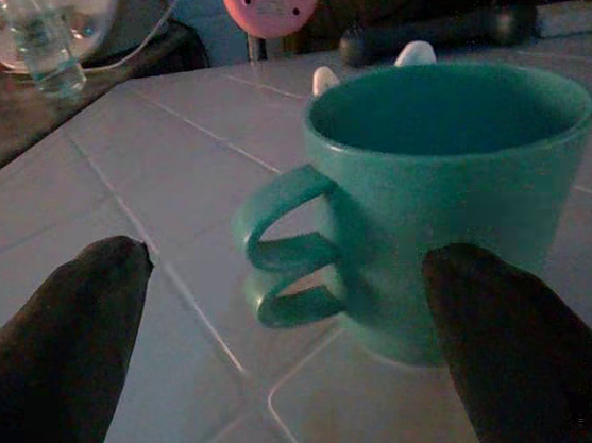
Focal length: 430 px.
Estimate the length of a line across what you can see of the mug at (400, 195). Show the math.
Real size ≈ 7.3 cm
Edge pixels: (309, 163), (546, 248)
Apparent size = √((546 − 309)² + (248 − 163)²) = 252 px
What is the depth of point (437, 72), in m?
0.157
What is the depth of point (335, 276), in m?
0.143
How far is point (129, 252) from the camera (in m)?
0.089
